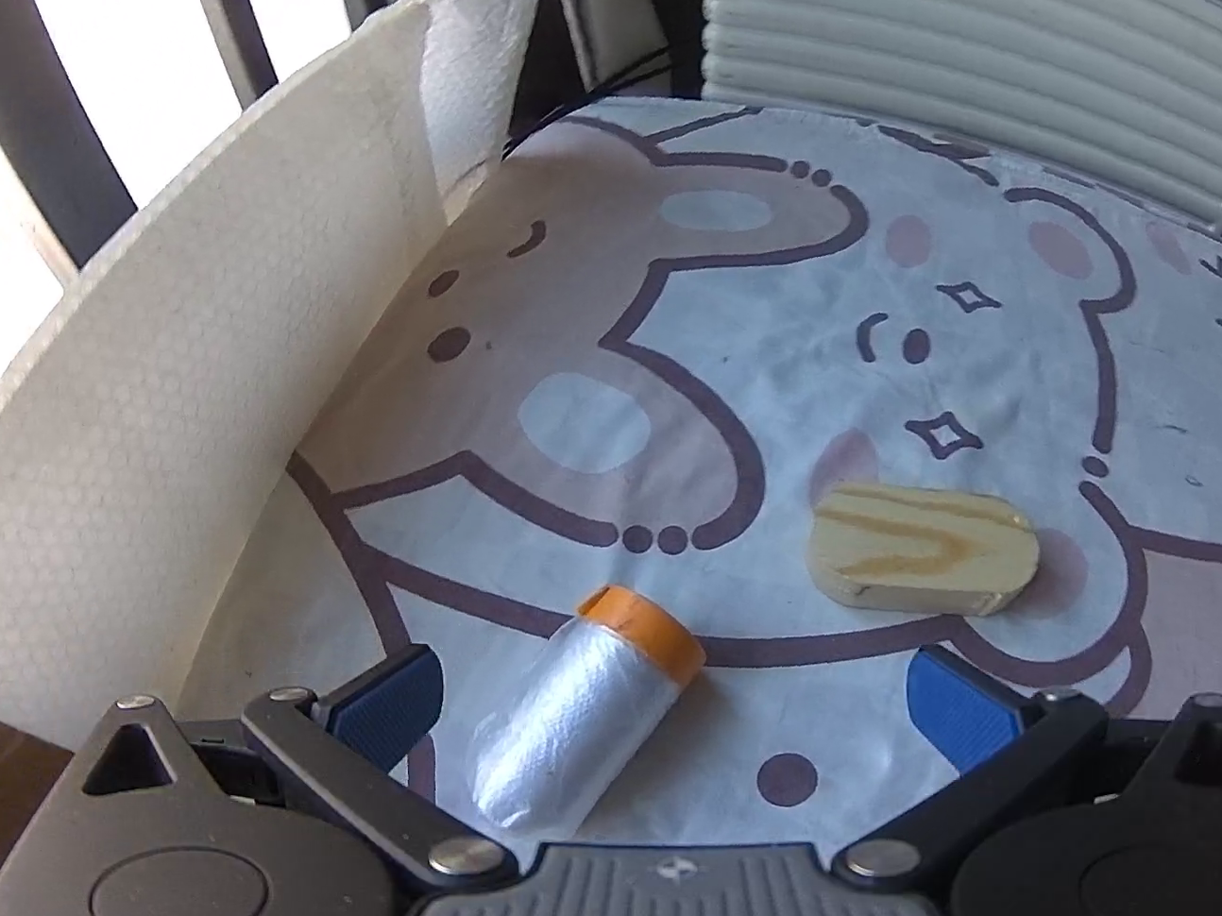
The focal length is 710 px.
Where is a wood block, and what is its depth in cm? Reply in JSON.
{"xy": [899, 550], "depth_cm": 26.0}
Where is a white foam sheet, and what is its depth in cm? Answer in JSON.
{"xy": [86, 529], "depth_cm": 19.8}
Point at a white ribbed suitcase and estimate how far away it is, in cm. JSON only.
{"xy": [1025, 21], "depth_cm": 33.8}
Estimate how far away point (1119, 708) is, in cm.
24.2
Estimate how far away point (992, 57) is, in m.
0.37
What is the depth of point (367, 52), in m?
0.28
